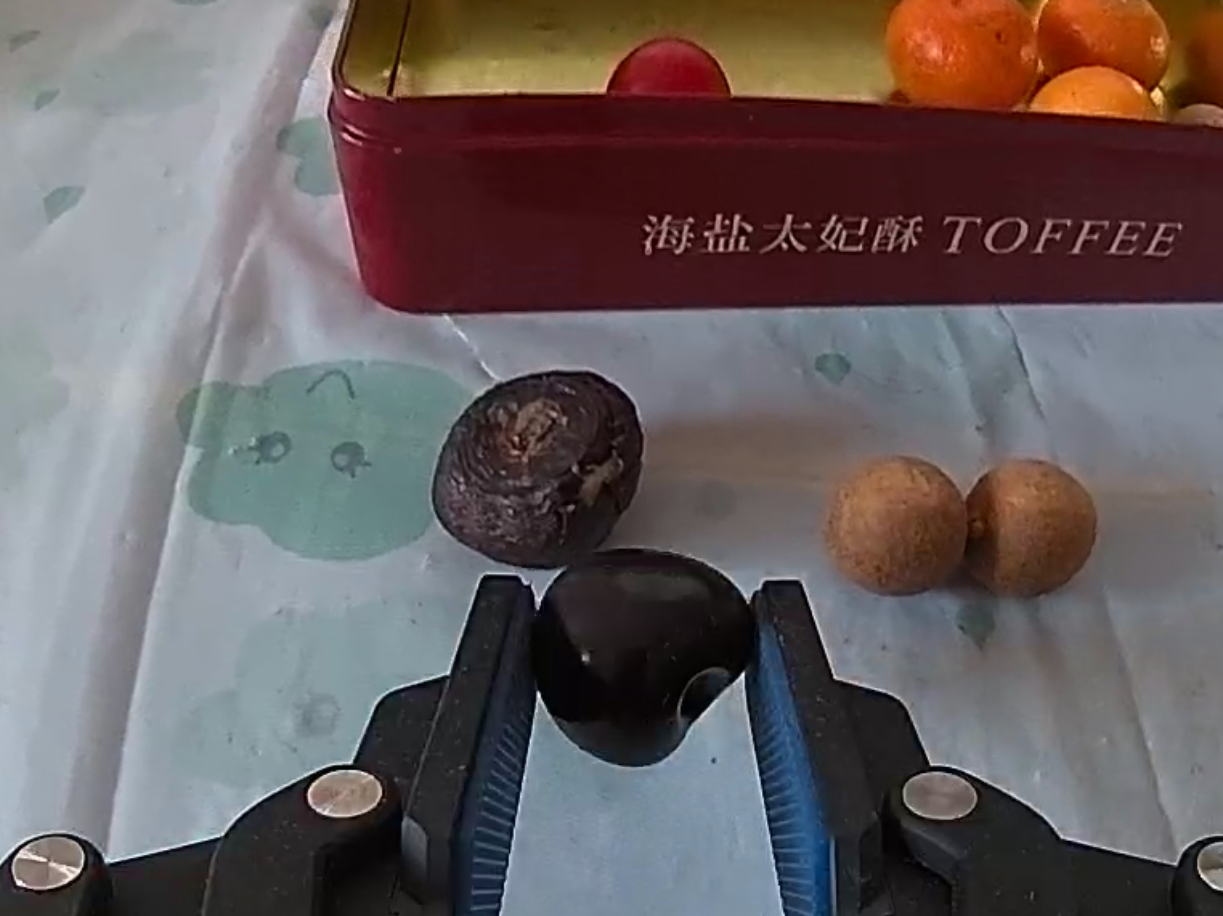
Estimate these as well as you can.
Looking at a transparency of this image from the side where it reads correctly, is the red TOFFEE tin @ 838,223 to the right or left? right
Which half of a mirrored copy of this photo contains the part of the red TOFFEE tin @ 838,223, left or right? left
